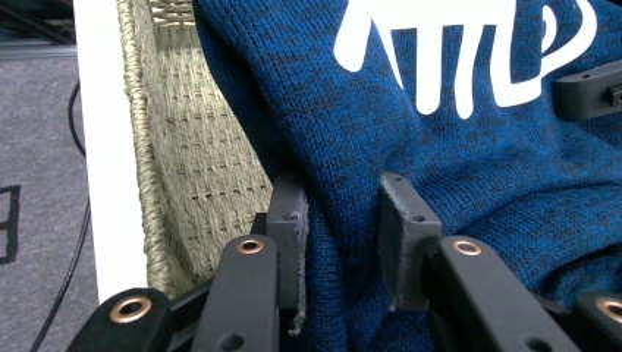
Question: what is distance of pixel (320, 100) to the camera
In centimeters, please. Leave out the unit.
Answer: 8.5

Question: Give a pixel on the blue knit, and its distance along the optical axis in centimeters.
Answer: (440, 147), 12.7 cm

